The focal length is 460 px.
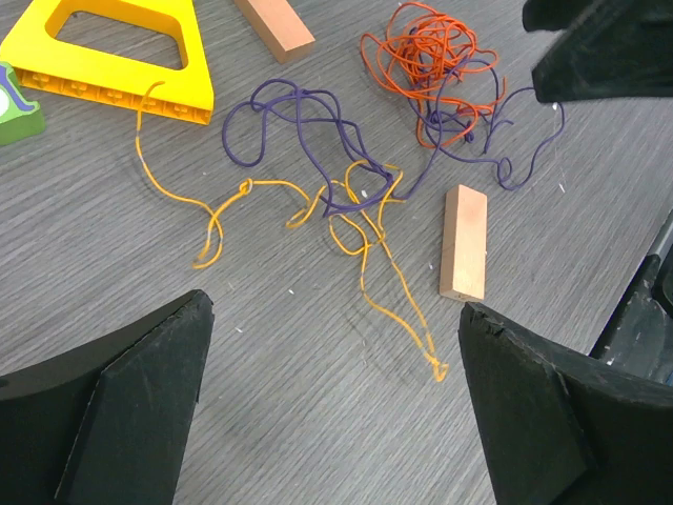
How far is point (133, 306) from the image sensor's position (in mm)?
211

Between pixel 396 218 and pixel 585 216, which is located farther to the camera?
pixel 585 216

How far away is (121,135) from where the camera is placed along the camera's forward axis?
23.3 cm

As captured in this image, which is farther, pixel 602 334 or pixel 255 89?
pixel 602 334

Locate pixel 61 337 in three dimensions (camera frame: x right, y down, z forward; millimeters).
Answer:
(-118, 36, 196)

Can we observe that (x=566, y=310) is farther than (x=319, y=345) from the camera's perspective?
Yes

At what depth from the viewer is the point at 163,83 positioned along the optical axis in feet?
0.76

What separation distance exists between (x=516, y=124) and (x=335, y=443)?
285 millimetres

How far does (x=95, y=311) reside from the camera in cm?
20.4

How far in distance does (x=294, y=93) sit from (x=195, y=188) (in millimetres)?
93

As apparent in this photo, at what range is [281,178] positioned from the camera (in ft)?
0.86

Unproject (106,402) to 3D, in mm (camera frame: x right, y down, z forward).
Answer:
(-42, 28, 84)

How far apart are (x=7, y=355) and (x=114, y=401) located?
5.41 inches

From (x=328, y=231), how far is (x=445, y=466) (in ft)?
0.48

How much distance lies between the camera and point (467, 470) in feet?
0.84

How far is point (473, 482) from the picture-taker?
25.5cm

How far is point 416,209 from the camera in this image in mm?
297
